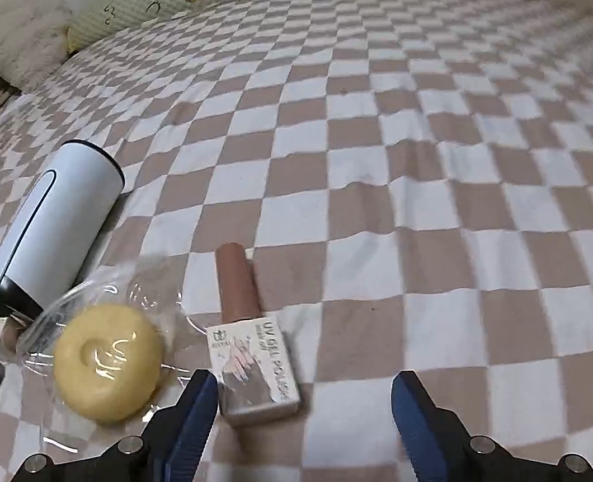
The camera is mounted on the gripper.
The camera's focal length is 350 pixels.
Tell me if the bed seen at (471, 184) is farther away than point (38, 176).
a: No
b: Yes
a: No
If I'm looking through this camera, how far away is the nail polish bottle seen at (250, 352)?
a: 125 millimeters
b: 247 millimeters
a: 125 millimeters
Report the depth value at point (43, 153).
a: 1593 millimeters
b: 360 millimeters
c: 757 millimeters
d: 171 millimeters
b: 360 millimeters
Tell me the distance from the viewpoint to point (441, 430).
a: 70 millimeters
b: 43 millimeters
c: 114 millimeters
a: 70 millimeters
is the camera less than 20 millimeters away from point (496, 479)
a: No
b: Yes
a: No
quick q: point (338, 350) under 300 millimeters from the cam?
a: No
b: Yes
b: Yes
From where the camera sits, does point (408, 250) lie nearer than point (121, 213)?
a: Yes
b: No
a: Yes
